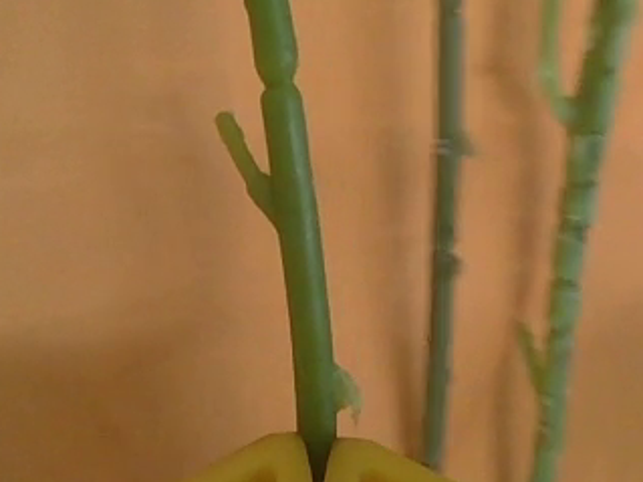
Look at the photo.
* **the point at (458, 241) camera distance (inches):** 6
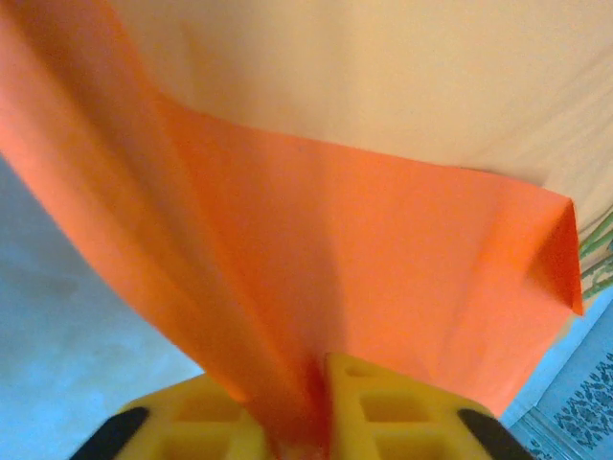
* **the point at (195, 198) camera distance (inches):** 3
